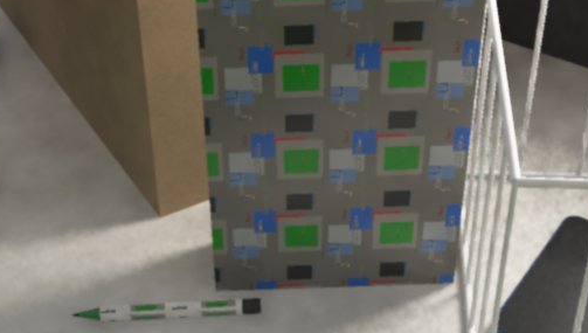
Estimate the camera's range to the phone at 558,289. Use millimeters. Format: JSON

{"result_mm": 879}

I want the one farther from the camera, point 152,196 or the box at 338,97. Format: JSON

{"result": "point 152,196"}

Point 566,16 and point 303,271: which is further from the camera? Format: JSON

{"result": "point 566,16"}

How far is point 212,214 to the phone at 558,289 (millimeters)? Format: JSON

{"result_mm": 267}

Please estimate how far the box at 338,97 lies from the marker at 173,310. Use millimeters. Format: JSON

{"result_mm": 210}

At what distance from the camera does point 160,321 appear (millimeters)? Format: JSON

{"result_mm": 865}

